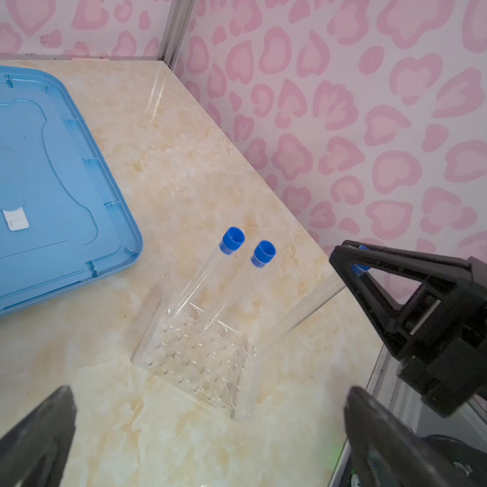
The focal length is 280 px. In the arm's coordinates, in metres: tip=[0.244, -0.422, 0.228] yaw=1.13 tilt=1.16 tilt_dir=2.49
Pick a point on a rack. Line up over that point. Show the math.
Rack: at (198, 360)
Going straight down, the gripper lands at: (99, 445)
Error right in the picture ≈ 0.094 m
Error up in the picture ≈ 0.077 m
Picture right, in the arm's axes = (cos(yaw), sin(yaw)) = (cos(1.13), sin(1.13)) = (0.427, 0.904)
Picture up, in the arm's axes = (-sin(yaw), cos(yaw)) = (-0.904, 0.427)
Move = error right × picture right + error up × picture up = 0.094 × (0.427, 0.904) + 0.077 × (-0.904, 0.427) = (-0.029, 0.118) m
Target = tip + move = (0.244, -0.422) + (-0.029, 0.118) = (0.215, -0.304) m
Distance to move = √((-0.029)² + 0.118²) = 0.122 m
Lined up before the move (within 0.02 m)? 0.122 ≥ 0.02, so no
